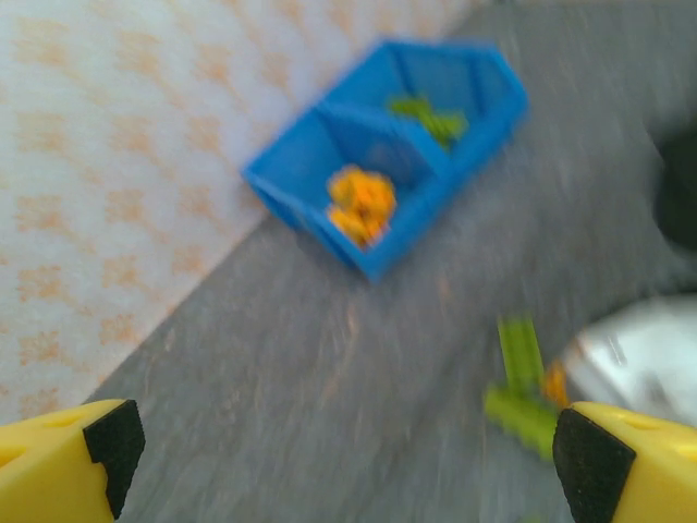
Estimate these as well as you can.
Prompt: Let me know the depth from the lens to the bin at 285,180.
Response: 0.629 m.

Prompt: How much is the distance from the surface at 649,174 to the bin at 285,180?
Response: 0.449 m.

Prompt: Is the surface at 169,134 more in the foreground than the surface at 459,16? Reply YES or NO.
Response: YES.

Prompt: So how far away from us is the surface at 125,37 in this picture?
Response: 0.498 m.

